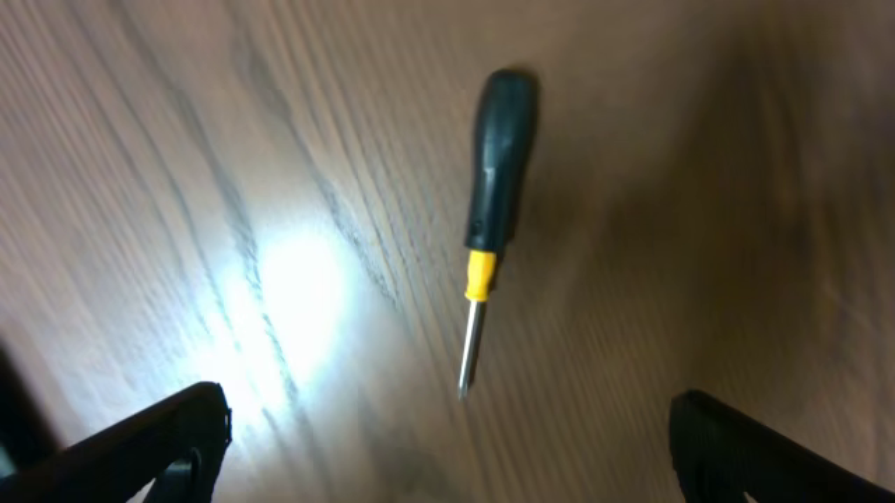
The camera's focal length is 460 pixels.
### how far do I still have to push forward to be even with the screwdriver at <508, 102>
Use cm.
12.7 centimetres.

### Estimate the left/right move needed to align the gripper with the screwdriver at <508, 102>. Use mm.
25 millimetres right.

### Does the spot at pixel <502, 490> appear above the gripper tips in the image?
No.

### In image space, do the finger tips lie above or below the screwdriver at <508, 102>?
Below.

